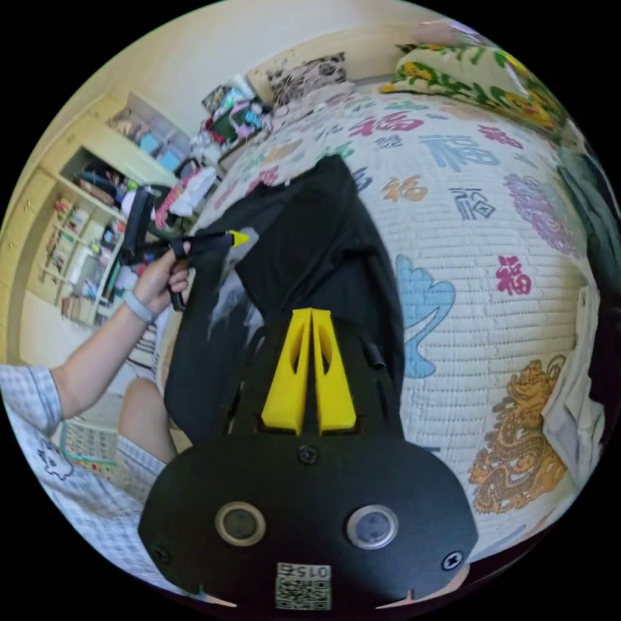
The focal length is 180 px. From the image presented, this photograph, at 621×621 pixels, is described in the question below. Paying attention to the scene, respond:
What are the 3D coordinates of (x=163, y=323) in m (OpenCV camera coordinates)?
(-0.571, 0.027, 0.585)

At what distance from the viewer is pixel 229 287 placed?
0.395 m

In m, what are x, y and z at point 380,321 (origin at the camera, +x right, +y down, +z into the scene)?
(0.085, 0.007, 0.207)

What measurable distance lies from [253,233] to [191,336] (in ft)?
1.040

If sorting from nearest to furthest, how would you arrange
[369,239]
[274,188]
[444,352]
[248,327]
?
[444,352], [369,239], [248,327], [274,188]

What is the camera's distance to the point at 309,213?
318 millimetres

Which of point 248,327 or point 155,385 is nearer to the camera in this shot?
point 248,327

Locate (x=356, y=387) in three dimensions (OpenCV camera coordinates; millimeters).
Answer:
(20, 29, 70)

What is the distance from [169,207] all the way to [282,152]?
1.196 meters

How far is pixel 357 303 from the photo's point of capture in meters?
0.228

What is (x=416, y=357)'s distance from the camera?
0.180m

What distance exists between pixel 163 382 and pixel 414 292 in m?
0.723

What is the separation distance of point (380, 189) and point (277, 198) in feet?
0.910

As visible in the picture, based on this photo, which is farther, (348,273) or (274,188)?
(274,188)

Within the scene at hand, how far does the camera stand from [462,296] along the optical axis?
0.170 meters

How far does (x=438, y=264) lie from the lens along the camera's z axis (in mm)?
193

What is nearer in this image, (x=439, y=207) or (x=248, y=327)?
(x=439, y=207)

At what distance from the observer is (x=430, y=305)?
0.187m

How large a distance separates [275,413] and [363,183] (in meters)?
0.394

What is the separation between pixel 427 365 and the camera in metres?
0.171

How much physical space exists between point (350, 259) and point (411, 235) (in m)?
0.096

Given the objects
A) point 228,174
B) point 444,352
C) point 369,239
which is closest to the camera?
point 444,352

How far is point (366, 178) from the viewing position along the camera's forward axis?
0.293m
